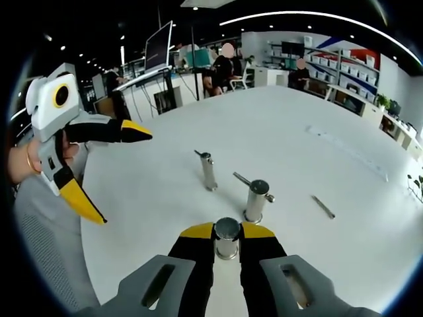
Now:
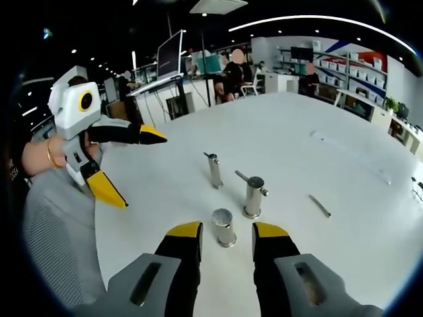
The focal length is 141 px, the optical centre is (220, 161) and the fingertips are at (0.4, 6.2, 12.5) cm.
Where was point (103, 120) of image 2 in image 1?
[81, 117]
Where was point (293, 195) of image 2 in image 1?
[295, 196]
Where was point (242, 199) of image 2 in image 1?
[241, 204]
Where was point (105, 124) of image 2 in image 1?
[83, 121]
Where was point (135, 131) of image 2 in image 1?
[115, 127]
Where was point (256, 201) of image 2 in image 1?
[258, 206]
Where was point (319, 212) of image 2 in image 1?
[323, 214]
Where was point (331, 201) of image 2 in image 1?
[332, 200]
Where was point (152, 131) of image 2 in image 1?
[135, 126]
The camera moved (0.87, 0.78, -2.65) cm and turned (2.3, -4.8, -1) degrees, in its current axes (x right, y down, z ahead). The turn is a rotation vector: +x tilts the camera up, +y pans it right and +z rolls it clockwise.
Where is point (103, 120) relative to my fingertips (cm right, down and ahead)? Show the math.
Same point in image 1: (81, 117)
Lens distortion: too large to triangulate
Estimated depth ≈ 15.9 cm
Right of the camera ≈ -18.6 cm
Down from the camera ≈ -6.5 cm
From the fingertips = (right, down, depth) - fingertips = (-18.6, -6.5, 15.9) - (0.4, 6.2, 12.5) = (-19.0, -12.7, 3.4) cm
Would closing now pinch that exact spot? no
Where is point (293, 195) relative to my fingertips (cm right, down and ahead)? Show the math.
Same point in image 1: (295, 196)
Lens distortion: large, but it has little effect on this depth
Corrected for the turn = (295, 196) rotated by (-2.3, 4.8, 1) degrees = (311, 206)
Disparity in x = 311 - 293 = 18 px
Pixels from centre = 311 - 220 = 91 px
Depth = (focal length · move right - pixels from centre · move ahead) / disparity = (141 · 0.87 - 91 · (-2.65)) / 18 = (122.67 - (-241.15)) / 18 = 363.82 / 18 = 20.2 cm
Right of the camera ≈ 12.0 cm
Down from the camera ≈ 5.5 cm
From the fingertips = (right, down, depth) - fingertips = (12.0, 5.5, 20.2) - (0.4, 6.2, 12.5) = (11.6, -0.7, 7.7) cm
Would closing now pinch that exact spot? no
